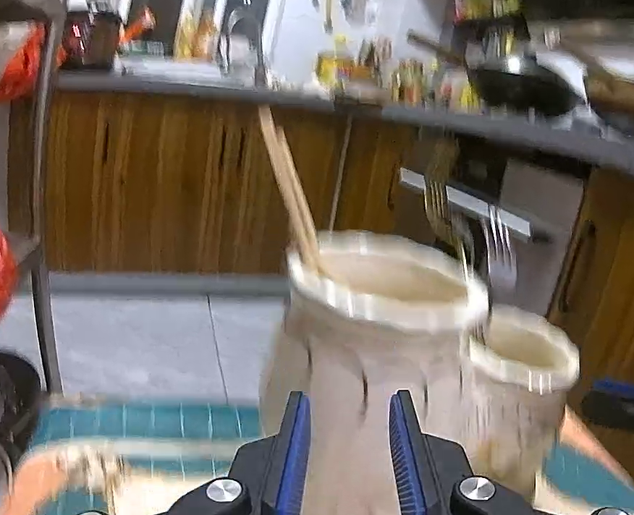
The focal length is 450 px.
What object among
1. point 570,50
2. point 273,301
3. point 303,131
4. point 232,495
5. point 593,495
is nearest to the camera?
point 232,495

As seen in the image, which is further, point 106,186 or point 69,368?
point 106,186

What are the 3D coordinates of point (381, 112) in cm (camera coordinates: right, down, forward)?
(18.4, -43.3, 126.9)

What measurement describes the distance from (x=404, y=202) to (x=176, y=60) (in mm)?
1352

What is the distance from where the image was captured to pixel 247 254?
5.363ft

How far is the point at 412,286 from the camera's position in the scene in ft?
0.692

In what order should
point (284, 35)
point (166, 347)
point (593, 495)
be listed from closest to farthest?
1. point (593, 495)
2. point (166, 347)
3. point (284, 35)

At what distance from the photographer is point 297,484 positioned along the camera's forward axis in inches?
3.31

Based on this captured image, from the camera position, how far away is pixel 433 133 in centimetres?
105.0

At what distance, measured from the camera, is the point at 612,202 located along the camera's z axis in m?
0.558

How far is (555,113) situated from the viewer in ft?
3.530

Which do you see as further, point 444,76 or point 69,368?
point 444,76

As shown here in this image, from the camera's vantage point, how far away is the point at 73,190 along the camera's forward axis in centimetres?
136.4

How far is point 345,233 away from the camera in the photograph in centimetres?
155.7

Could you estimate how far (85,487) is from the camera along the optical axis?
0.205 metres

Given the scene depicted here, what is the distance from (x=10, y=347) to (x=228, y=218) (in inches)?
34.21

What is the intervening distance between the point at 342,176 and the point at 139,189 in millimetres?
726

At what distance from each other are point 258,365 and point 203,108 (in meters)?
0.858

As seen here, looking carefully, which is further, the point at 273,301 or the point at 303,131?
the point at 273,301

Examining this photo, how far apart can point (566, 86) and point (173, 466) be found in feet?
4.035

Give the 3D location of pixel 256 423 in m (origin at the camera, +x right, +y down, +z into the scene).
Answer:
(-0.042, 0.112, 0.287)

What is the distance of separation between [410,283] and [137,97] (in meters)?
1.400

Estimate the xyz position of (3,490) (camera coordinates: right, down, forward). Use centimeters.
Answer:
(-46.3, 31.8, 45.9)
